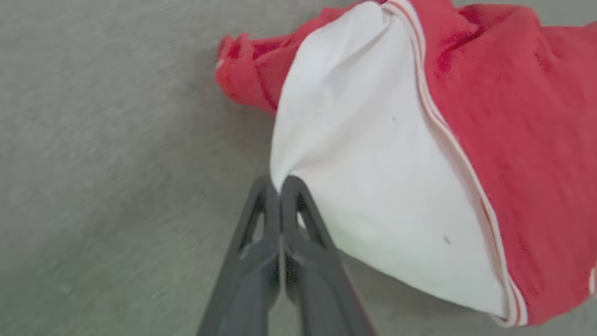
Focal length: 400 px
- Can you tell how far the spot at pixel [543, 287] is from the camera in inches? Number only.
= 7
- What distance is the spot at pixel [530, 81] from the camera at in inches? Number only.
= 8
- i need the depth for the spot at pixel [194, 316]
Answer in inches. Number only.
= 7
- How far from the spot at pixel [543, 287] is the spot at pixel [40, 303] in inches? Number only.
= 8
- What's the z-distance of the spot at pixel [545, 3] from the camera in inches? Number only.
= 15
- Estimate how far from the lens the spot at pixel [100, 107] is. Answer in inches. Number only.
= 7
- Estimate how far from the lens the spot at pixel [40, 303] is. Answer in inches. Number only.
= 6
